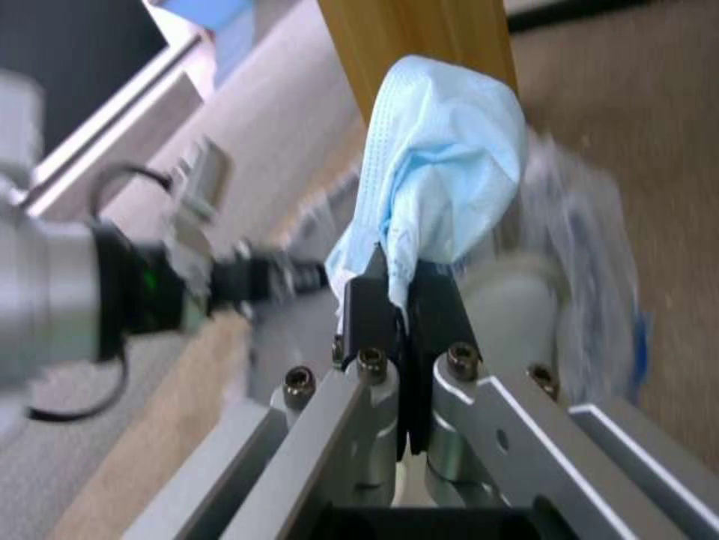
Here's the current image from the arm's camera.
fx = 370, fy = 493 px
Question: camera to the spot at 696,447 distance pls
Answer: That's 34.5 cm.

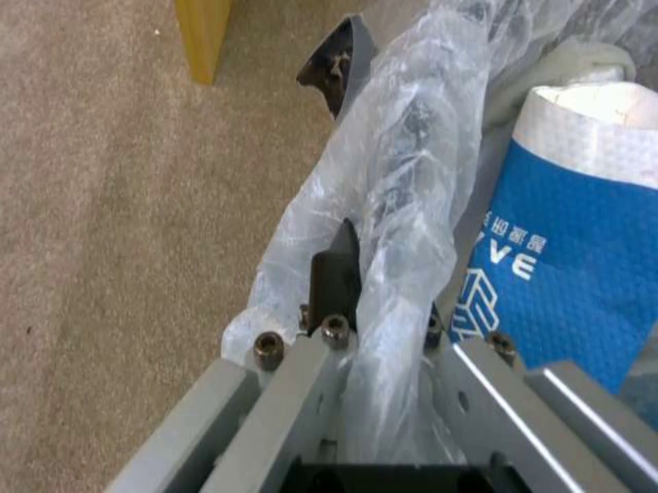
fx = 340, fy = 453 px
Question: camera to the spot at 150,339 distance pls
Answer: That's 34.1 cm.

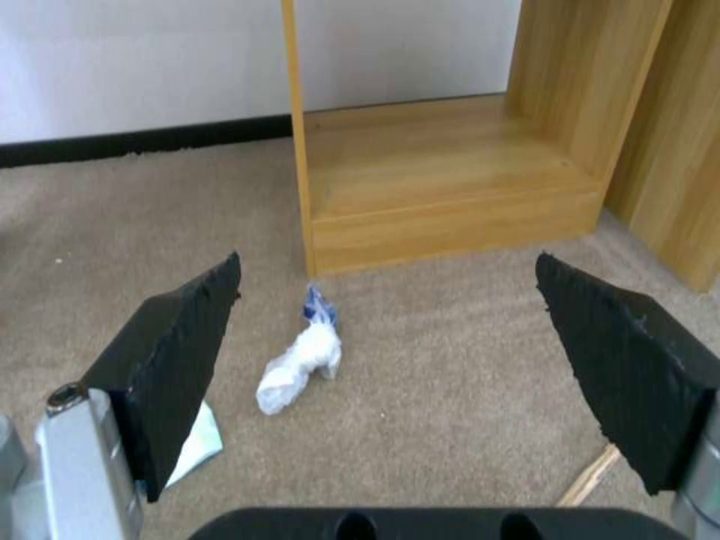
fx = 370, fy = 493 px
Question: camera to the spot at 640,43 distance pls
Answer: That's 54.8 cm.

